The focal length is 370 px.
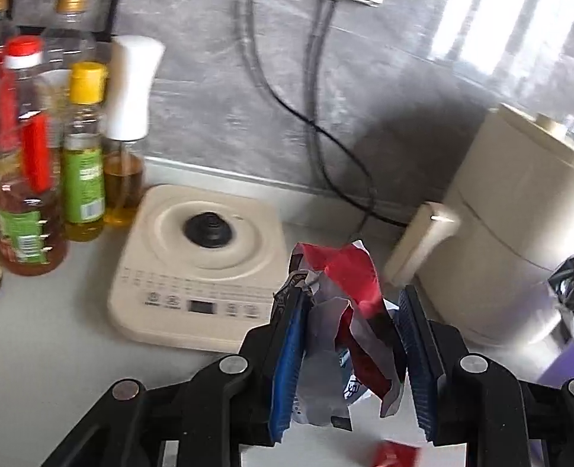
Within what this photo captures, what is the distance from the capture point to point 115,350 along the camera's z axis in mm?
276

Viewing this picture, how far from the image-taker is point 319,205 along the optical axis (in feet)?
1.601

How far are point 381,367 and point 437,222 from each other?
27.5 centimetres

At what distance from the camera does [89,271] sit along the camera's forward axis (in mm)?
333

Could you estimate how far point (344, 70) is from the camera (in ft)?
1.288

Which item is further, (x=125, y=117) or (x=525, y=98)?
(x=525, y=98)

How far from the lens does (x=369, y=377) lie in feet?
0.385

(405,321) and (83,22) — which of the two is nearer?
(405,321)

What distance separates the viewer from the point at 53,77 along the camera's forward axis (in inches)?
10.43

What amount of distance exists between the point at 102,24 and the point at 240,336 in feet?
1.154

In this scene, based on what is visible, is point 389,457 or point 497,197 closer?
point 389,457

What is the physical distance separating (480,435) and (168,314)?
27.4 cm

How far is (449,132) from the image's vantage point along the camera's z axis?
450mm

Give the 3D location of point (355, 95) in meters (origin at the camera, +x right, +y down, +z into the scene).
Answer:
(0.080, -0.167, 0.412)

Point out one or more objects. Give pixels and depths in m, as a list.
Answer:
- crumpled red-white wrapper (351, 300): 0.120 m
- red scrap (397, 461): 0.247 m

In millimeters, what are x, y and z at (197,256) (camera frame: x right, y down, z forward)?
(-90, 23, 360)

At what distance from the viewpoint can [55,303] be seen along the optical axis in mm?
288

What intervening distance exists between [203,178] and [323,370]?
37.5 centimetres
